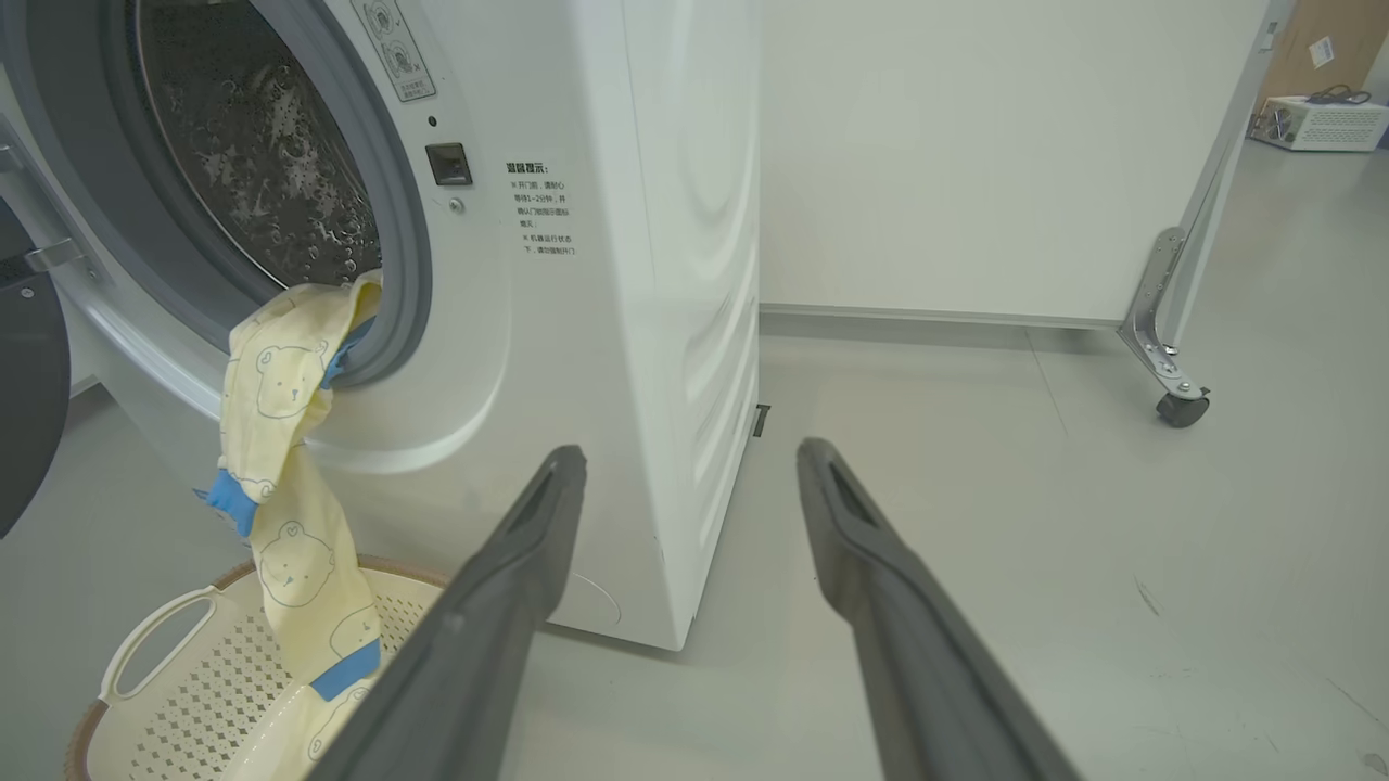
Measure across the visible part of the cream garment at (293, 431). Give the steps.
Physical size ≈ 33.1 cm
Edges: (293, 677), (294, 287)
Size in pixels = √((294 - 293)² + (677 - 287)²) = 390 px
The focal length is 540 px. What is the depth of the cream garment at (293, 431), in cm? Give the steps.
Depth = focal length × physical size / size in pixels = 540 × 33.1 / 390 = 45.8 cm
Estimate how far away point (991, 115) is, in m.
0.689
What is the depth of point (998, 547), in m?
0.597
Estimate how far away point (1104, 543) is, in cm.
58.8
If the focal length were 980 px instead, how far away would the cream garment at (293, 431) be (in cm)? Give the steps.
Depth = focal length × physical size / size in pixels = 980 × 33.1 / 390 = 83.2 cm
